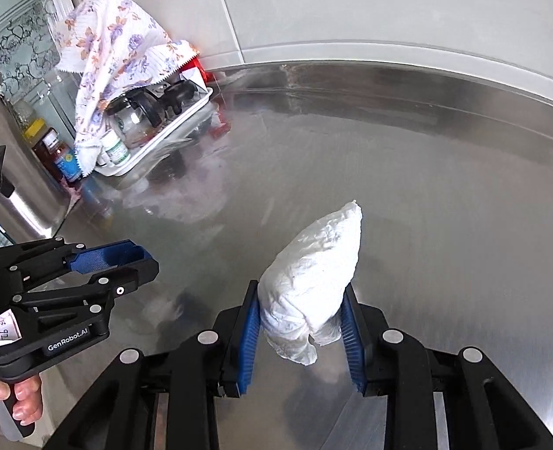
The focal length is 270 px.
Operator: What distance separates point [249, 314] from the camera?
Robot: 9.1 centimetres or so.
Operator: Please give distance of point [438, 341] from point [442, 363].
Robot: Around 10.0 centimetres, point to point.
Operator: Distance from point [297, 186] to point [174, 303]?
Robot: Estimated: 15.6 centimetres.
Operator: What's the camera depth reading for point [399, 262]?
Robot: 18.2 centimetres.
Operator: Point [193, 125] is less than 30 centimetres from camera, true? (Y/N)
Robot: N
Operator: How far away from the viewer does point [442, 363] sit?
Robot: Close to 6.1 centimetres.
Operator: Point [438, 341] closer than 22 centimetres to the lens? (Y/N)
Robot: Y
